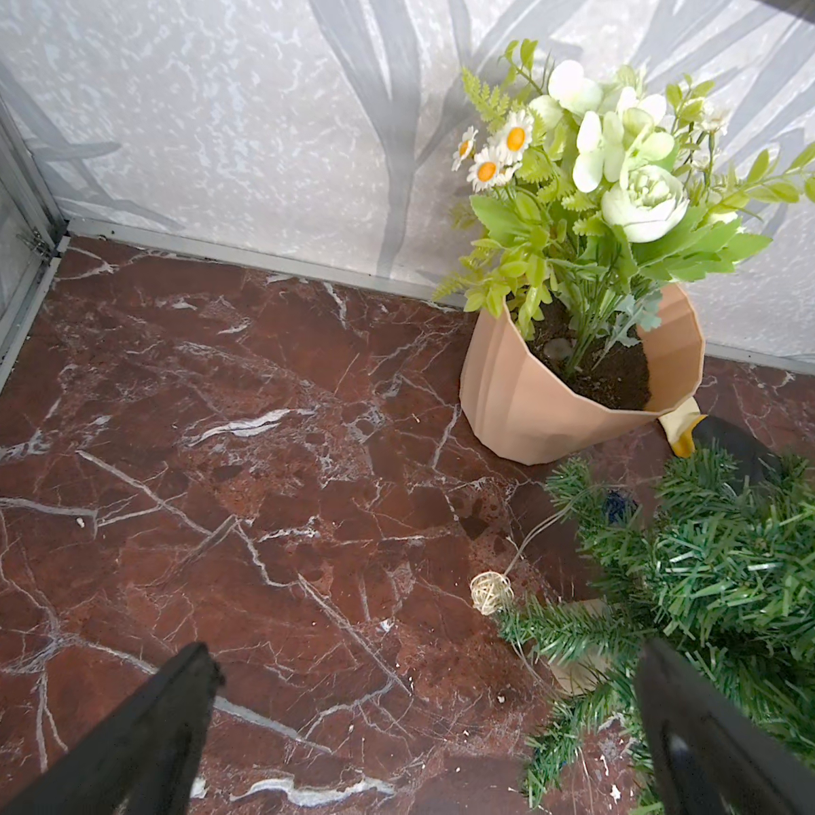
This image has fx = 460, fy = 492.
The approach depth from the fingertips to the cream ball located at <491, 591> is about 19 centimeters.
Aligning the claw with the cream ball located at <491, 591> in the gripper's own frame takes 5 centimeters to the right and 19 centimeters down.
